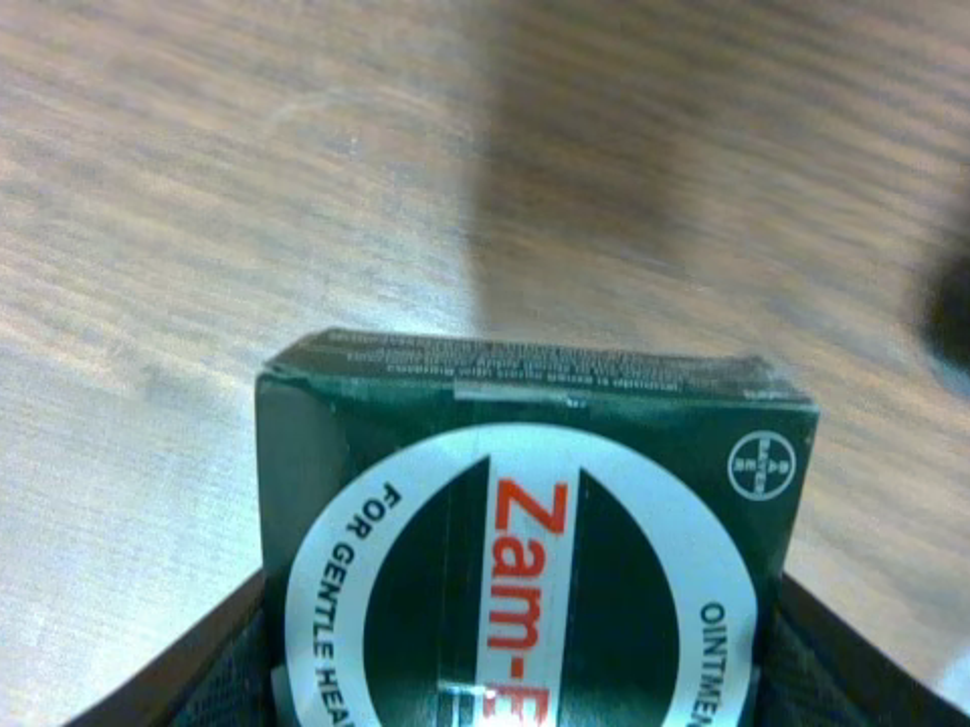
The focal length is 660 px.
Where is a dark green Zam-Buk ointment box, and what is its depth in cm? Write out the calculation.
Location: (528, 495)
Opposite edges: (263, 528), (791, 528)
Span in pixels = 791 - 263 = 528 px
True span ~ 5.7 cm
Depth = focal length * true span / span in pixels = 660 * 5.7 / 528 = 7.1 cm
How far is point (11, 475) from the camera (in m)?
0.196
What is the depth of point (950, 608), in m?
0.190
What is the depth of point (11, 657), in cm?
21.4
